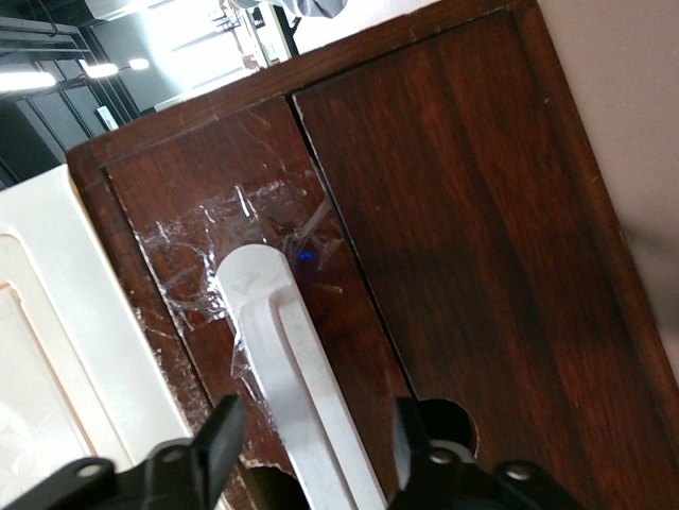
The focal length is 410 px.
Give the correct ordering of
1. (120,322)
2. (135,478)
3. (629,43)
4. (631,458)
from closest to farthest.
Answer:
(135,478)
(629,43)
(120,322)
(631,458)

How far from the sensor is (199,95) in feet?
0.552

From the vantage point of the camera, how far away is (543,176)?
183 millimetres

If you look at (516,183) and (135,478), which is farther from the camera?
(516,183)

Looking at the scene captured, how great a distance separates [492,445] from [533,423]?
2.2 centimetres

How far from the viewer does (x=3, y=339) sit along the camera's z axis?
0.171m

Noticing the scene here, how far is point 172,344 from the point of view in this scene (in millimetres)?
175

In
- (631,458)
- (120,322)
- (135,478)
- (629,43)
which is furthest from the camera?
(631,458)

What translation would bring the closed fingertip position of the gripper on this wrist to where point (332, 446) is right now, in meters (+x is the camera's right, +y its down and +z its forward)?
(0.008, 0.018, -0.007)

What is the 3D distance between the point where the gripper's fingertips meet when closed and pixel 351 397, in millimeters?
25

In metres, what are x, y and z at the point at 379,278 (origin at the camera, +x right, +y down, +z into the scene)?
(0.016, 0.008, 0.179)

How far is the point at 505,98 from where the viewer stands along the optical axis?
17.9 centimetres

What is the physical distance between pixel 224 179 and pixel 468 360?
0.134m

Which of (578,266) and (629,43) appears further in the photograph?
(578,266)

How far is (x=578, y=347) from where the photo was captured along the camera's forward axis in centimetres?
19.1

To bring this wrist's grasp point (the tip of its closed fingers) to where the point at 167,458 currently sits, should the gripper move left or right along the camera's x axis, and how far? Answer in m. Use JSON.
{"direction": "left", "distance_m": 0.034}

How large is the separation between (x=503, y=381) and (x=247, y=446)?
0.119m

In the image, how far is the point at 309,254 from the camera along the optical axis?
0.575 feet

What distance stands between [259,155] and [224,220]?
31mm

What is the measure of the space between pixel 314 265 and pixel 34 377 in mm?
127

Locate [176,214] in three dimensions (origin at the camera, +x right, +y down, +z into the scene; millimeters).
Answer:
(-69, -19, 171)

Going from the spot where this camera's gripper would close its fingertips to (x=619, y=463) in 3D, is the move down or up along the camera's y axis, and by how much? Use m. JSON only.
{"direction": "down", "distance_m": 0.046}

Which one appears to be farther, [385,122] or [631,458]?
[631,458]

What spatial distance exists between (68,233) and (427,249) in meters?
0.150

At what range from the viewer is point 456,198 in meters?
0.180

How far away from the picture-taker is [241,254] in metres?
0.169

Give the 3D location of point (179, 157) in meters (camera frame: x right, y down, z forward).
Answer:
(-0.067, -0.043, 0.169)
